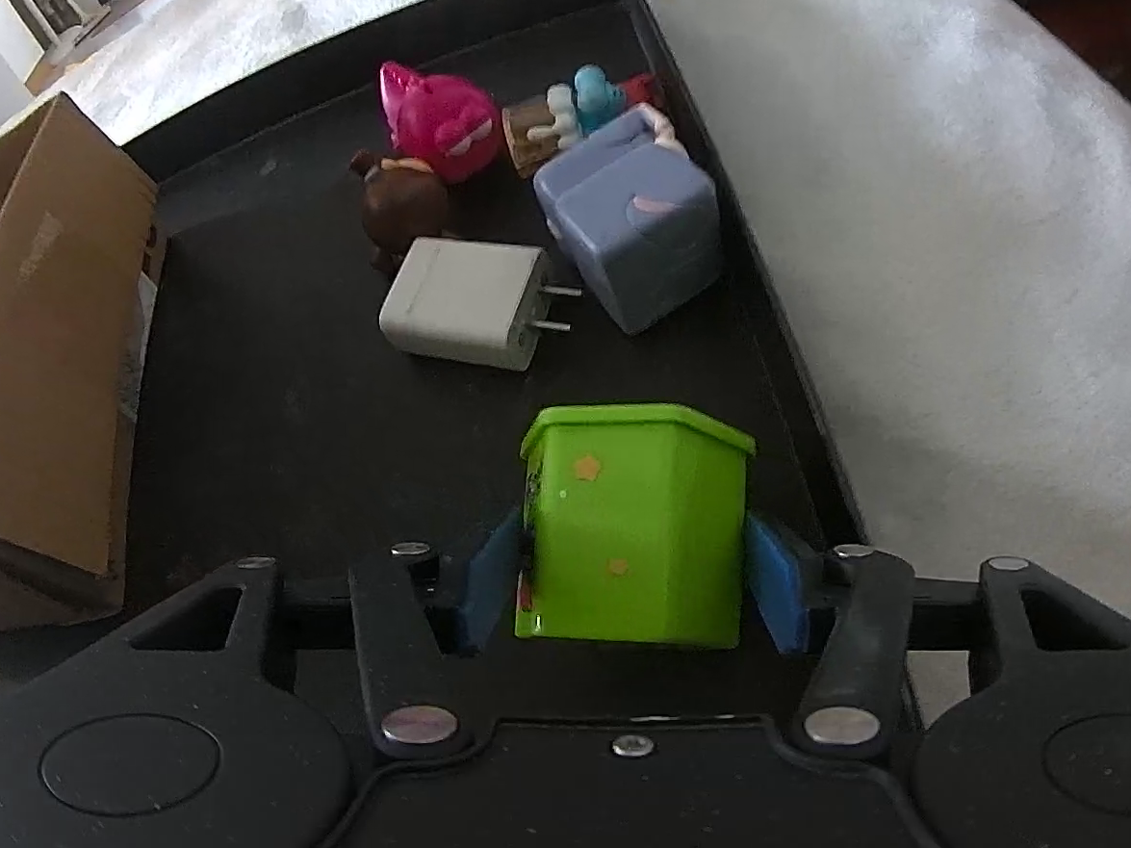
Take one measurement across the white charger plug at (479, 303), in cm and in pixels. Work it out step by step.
Real span ~ 3.5 cm
Opposite edges: (470, 363), (489, 243)
Apparent span = sqrt((489 - 470)**2 + (363 - 243)**2) = 121 px
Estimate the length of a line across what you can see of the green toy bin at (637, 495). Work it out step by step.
Real span ~ 3.9 cm
Opposite edges: (628, 641), (641, 405)
Apparent span = sqrt((641 - 628)**2 + (641 - 405)**2) = 236 px
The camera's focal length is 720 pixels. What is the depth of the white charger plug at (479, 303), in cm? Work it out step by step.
Distance = focal length * real span / apparent span = 720 * 3.5 / 121 = 20.8 cm
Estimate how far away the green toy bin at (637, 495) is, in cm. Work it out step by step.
Distance = focal length * real span / apparent span = 720 * 3.9 / 236 = 11.9 cm
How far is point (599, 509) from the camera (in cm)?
11.6
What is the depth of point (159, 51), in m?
0.474
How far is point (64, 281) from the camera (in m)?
0.199
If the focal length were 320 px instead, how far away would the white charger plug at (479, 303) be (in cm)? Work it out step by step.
Distance = focal length * real span / apparent span = 320 * 3.5 / 121 = 9.3 cm
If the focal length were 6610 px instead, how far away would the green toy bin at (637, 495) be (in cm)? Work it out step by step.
Distance = focal length * real span / apparent span = 6610 * 3.9 / 236 = 109.2 cm
